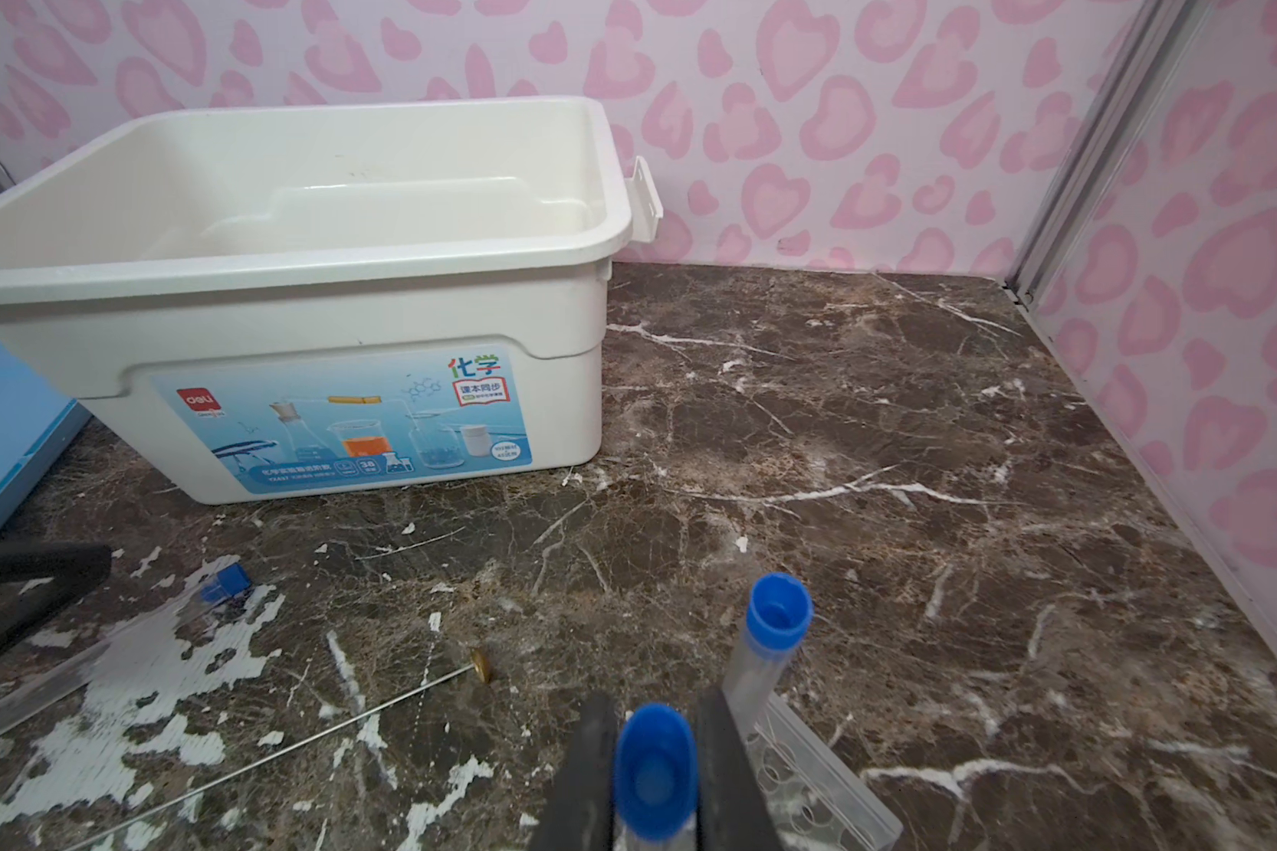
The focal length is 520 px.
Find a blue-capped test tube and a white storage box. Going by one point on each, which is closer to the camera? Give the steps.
Blue-capped test tube: at (779, 610), depth: about 12.9 cm
White storage box: at (309, 292), depth: about 23.7 cm
Comparison: 12.9 < 23.7
Answer: blue-capped test tube
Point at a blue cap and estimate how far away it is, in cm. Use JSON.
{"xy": [656, 786], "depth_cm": 8.4}
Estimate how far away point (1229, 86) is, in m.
0.40
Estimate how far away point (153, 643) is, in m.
0.28
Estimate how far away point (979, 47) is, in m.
0.47
